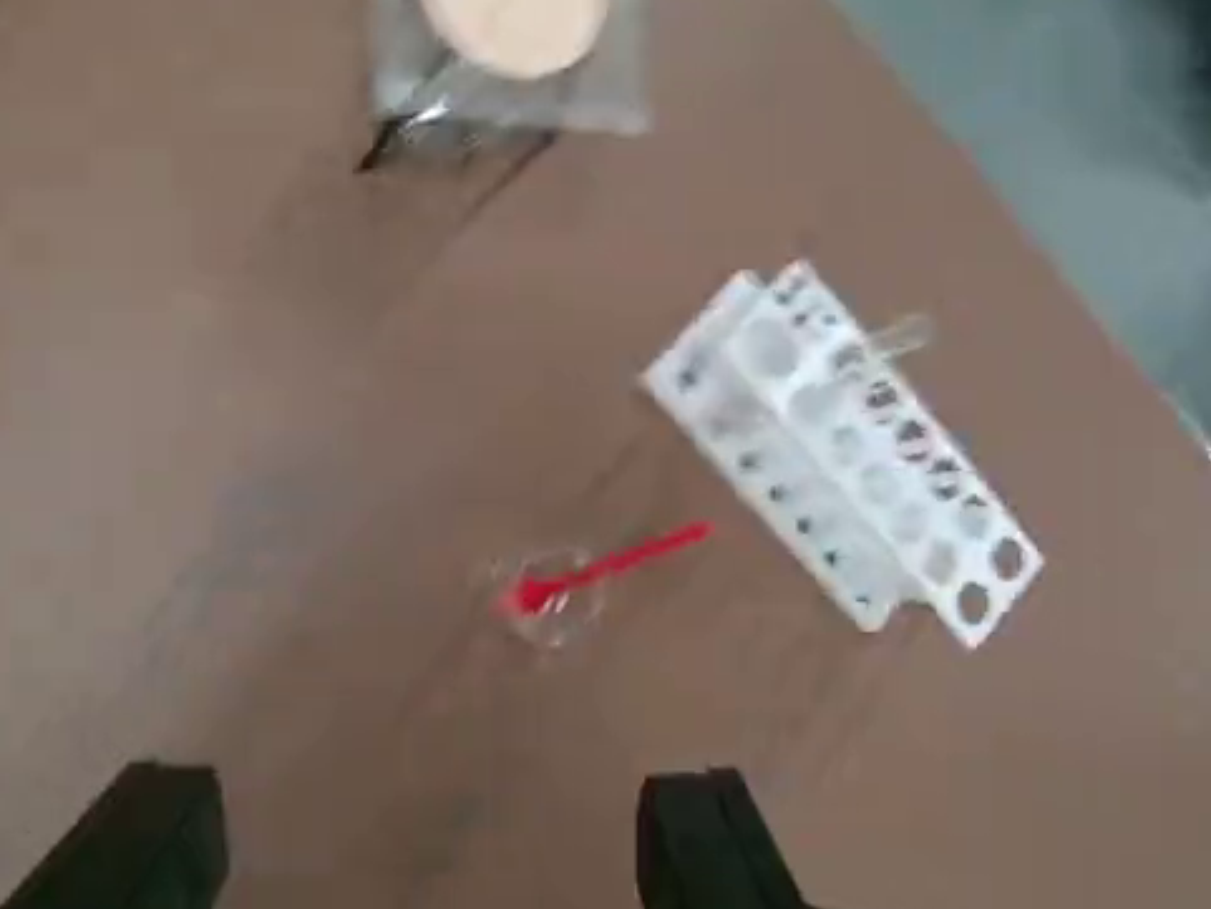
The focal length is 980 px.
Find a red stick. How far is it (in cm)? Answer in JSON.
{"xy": [529, 595], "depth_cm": 54.1}
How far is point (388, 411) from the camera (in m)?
0.532
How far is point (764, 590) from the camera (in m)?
0.595
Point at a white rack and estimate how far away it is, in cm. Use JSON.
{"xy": [776, 383], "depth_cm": 49.4}
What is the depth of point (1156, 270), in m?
1.724
